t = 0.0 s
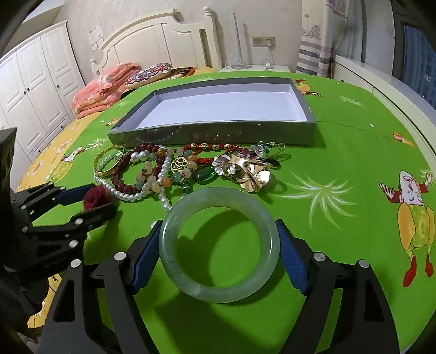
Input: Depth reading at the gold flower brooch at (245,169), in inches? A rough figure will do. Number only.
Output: 5
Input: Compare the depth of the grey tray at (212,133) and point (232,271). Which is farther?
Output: grey tray at (212,133)
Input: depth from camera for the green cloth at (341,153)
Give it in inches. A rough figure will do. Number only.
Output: 6
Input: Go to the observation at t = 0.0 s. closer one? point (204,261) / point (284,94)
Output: point (204,261)
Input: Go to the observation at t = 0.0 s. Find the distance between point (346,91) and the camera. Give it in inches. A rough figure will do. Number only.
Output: 11
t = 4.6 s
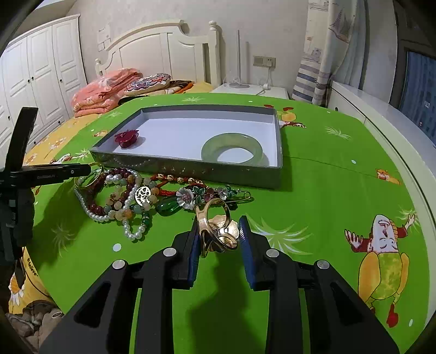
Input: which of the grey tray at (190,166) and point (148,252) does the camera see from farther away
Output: grey tray at (190,166)
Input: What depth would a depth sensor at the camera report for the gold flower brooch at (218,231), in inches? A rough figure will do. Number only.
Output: 4
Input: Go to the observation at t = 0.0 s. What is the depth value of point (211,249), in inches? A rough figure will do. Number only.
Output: 5
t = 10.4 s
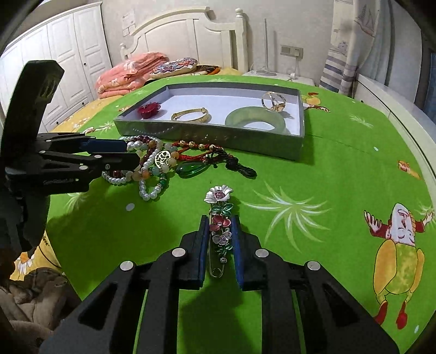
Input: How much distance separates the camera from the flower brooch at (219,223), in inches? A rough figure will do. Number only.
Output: 5
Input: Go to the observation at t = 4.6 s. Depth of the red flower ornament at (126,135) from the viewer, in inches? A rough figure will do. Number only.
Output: 10
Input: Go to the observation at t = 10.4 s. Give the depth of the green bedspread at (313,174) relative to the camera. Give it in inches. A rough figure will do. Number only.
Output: 6
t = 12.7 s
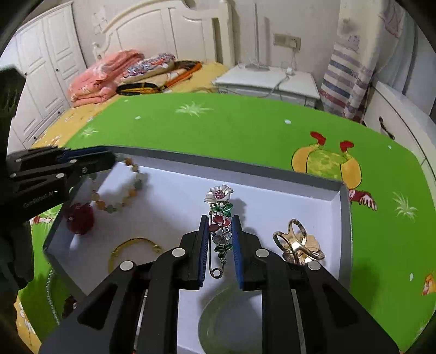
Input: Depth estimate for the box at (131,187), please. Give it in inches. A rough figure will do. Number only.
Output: 7
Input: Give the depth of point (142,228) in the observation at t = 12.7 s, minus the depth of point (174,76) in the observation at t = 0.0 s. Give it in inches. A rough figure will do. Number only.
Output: -34
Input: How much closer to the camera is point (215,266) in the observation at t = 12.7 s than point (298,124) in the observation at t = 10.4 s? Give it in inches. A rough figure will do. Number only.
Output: 4
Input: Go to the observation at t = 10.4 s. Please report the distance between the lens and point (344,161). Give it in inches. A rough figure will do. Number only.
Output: 6
